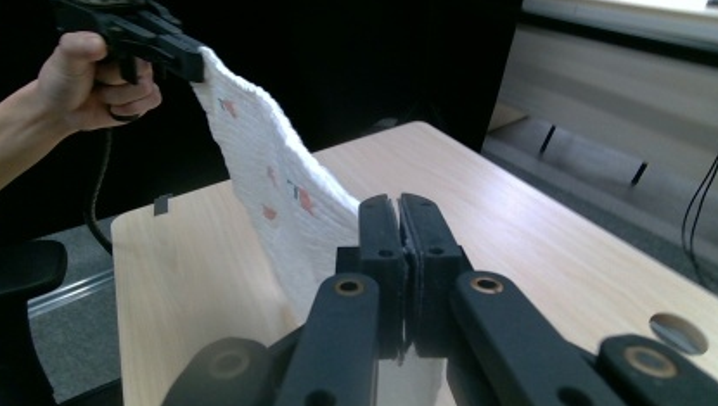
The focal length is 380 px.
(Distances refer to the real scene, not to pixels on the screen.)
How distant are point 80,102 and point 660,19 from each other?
1595mm

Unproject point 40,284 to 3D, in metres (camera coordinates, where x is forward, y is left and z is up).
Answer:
(0.424, 0.360, -0.092)

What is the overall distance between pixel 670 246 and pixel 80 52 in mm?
1724

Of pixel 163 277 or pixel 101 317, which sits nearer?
pixel 163 277

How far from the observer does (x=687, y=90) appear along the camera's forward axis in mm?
1160

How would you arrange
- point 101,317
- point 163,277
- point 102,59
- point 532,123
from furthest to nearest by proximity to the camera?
point 532,123, point 101,317, point 163,277, point 102,59

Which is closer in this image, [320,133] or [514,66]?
[320,133]

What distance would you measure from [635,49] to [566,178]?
60.1 centimetres

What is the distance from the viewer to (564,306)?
0.420 m

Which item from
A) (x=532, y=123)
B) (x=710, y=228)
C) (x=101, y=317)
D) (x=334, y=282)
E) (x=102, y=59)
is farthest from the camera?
(x=532, y=123)

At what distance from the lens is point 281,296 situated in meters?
0.447

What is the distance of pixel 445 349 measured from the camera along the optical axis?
0.078 meters

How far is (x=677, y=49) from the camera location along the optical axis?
3.741 feet

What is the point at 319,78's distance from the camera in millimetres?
1244

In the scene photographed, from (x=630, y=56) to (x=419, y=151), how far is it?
1.052 metres

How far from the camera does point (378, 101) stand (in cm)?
138.3

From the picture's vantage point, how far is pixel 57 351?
3.778ft

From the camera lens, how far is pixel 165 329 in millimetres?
417

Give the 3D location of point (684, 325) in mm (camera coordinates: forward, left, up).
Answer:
(397, -347, -131)

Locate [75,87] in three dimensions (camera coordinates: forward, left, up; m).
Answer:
(0.312, 0.236, 0.097)

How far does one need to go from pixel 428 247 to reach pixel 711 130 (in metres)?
1.539

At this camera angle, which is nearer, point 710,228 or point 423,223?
point 423,223

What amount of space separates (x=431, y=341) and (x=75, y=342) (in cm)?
147.4
